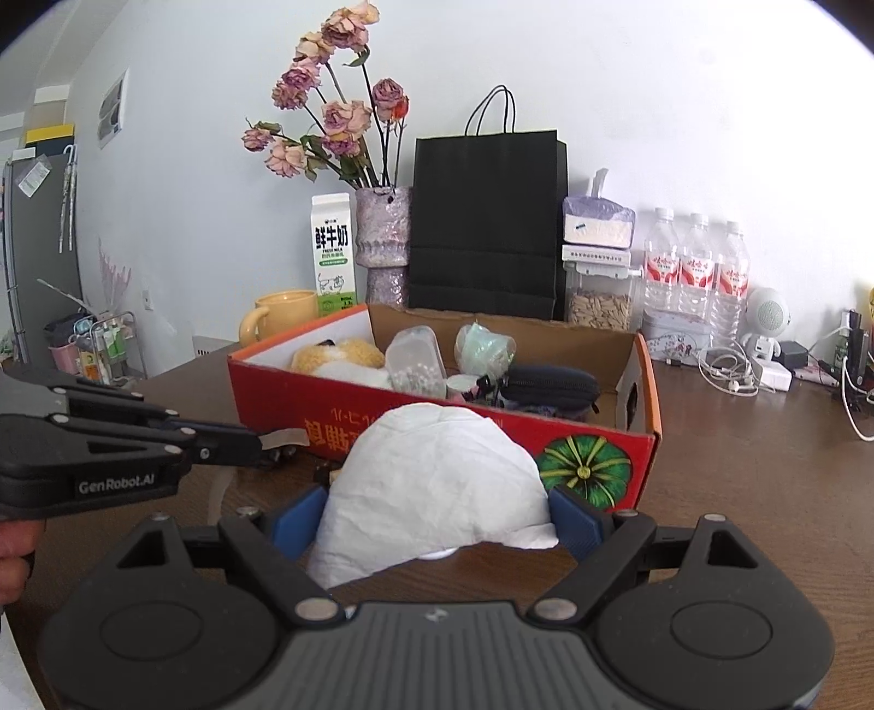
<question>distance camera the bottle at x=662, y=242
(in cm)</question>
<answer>55.2 cm</answer>
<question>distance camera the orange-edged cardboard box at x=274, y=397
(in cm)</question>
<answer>29.9 cm</answer>
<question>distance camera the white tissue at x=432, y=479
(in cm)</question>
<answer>12.4 cm</answer>
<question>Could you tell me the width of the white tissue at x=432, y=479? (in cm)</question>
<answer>7.2 cm</answer>
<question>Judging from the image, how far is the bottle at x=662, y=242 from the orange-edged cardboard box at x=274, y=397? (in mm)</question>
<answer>604 mm</answer>
